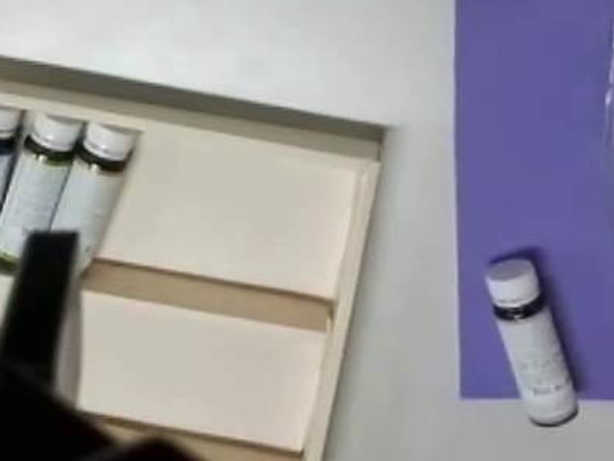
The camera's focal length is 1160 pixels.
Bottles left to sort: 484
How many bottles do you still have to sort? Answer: 484 bottles
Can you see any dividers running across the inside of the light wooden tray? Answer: yes, there are
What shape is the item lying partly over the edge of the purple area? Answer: a cylinder
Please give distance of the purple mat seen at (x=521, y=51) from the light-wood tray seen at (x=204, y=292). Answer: 18.2 cm.
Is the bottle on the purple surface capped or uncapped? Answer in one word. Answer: capped
